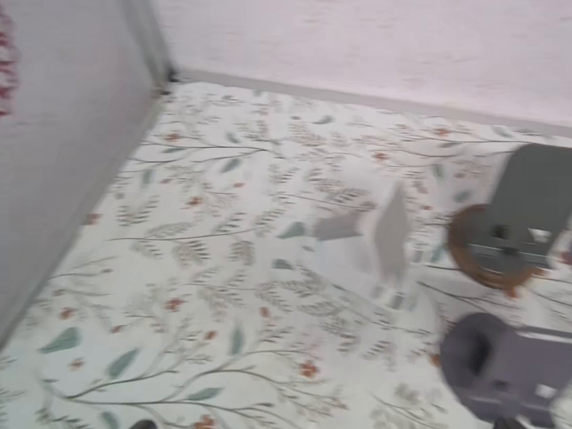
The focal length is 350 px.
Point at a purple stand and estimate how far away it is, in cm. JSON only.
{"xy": [508, 367], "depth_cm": 23.1}
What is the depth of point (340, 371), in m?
0.296
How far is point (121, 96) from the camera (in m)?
0.492
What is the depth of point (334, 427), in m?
0.274
